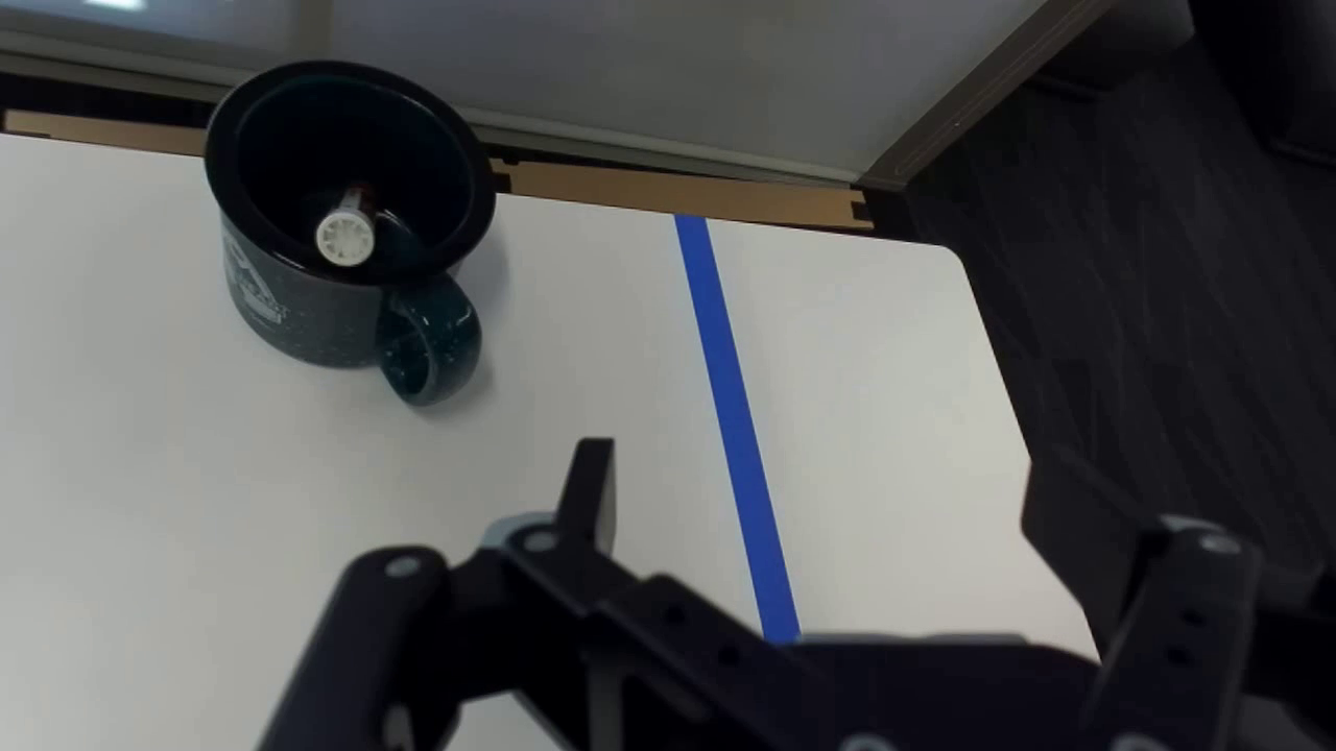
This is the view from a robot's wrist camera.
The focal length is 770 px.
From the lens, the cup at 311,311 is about 303 mm away.
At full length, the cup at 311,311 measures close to 130 mm.
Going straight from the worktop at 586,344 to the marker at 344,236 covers 169 mm.
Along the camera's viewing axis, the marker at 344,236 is 269 mm out.
